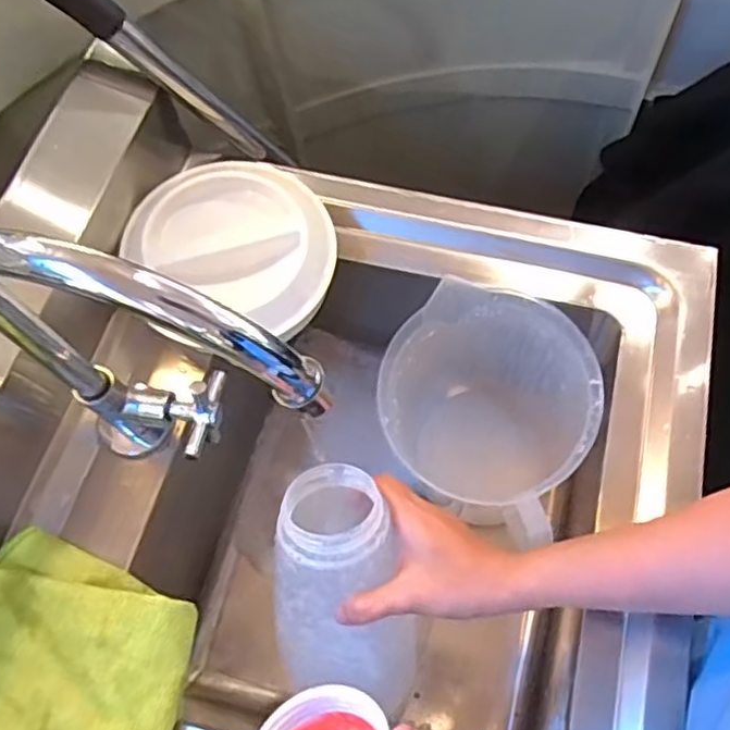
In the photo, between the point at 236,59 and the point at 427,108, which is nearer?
the point at 236,59

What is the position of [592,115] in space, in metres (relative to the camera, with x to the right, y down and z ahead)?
(0.289, -0.316, 0.855)

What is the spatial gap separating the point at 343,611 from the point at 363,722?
0.084 m

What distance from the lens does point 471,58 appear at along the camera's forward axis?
787mm

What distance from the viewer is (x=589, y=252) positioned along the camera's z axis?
566 millimetres

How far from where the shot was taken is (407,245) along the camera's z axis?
584 millimetres

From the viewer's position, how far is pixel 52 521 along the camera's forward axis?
0.531 m

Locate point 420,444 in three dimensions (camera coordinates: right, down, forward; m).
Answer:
(0.055, 0.075, 0.673)

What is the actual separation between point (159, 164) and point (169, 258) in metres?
0.165

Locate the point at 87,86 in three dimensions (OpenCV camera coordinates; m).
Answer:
(-0.211, -0.215, 0.558)

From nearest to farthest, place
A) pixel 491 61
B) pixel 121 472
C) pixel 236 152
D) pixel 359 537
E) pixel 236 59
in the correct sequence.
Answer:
1. pixel 359 537
2. pixel 121 472
3. pixel 236 152
4. pixel 236 59
5. pixel 491 61

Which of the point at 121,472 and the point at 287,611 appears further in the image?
the point at 121,472

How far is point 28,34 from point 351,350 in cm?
39.2

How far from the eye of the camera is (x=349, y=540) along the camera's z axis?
0.435 metres

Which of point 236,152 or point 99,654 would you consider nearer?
point 99,654

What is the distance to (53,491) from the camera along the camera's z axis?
1.759 ft

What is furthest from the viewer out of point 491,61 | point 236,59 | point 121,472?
point 491,61

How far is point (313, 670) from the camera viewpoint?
0.503 m

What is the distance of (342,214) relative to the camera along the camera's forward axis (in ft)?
1.948

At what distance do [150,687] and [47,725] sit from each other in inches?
2.51

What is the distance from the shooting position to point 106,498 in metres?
0.526

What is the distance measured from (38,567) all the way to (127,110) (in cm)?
34.6

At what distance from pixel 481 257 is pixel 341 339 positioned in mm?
221
